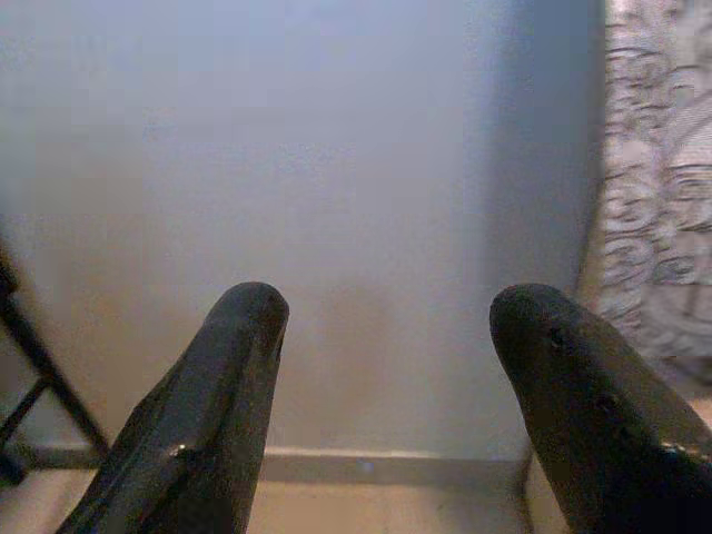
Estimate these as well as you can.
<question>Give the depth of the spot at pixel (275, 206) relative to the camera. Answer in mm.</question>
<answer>523 mm.</answer>
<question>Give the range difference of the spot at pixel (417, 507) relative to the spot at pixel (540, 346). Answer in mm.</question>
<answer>753 mm.</answer>
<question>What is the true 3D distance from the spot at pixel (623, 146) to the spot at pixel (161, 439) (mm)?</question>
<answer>307 mm.</answer>
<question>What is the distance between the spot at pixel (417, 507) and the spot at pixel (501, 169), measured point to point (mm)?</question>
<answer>655 mm.</answer>
